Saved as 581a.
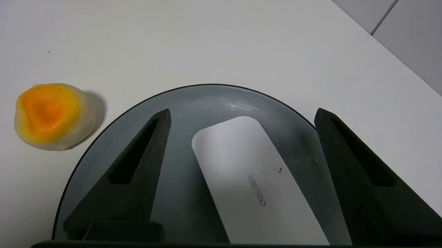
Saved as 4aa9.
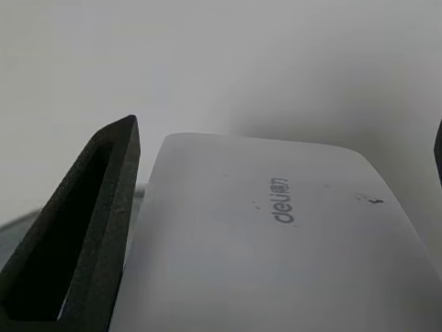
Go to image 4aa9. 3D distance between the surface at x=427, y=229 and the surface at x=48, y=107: 207 mm
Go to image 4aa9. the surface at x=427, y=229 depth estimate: 298 mm
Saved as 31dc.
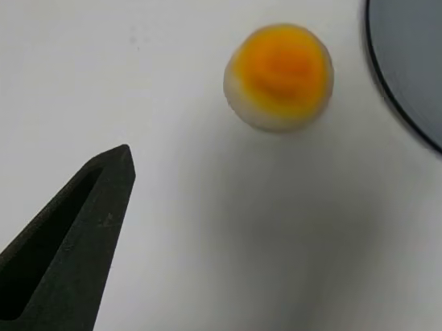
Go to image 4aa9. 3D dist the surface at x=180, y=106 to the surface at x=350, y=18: 113 mm
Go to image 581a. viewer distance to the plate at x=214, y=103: 229 mm
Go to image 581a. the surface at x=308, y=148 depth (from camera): 213 mm
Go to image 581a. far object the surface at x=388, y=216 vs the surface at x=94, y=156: the surface at x=94, y=156
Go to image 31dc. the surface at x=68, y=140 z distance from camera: 354 mm
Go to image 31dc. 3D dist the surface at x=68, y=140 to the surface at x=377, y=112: 199 mm
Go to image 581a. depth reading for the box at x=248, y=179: 178 mm
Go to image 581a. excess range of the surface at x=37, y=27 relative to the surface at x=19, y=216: 100 mm
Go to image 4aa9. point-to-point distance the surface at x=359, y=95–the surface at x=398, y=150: 38 mm
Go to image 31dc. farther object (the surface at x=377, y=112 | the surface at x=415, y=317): the surface at x=377, y=112
